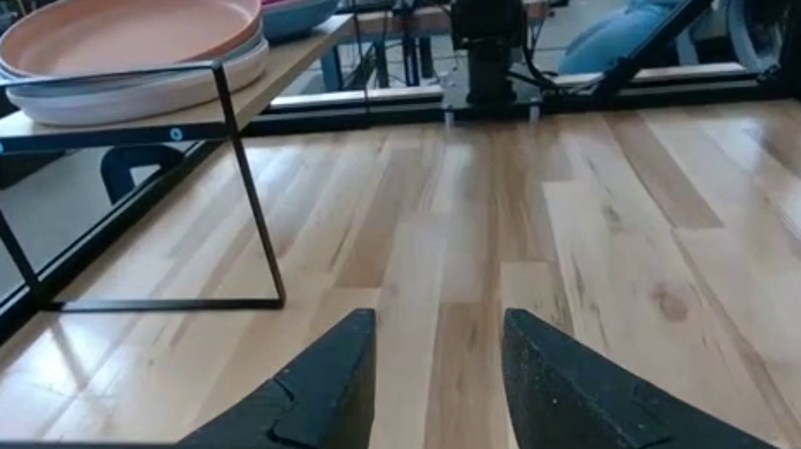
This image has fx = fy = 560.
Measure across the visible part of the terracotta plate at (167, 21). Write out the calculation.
Actual size ≈ 18.2 cm
Edges: (1, 38), (258, 11)
Apparent size = sqrt((258 - 1)^2 + (38 - 11)^2) = 258 px
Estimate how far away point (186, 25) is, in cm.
43.8
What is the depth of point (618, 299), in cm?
37.7
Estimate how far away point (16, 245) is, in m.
0.419
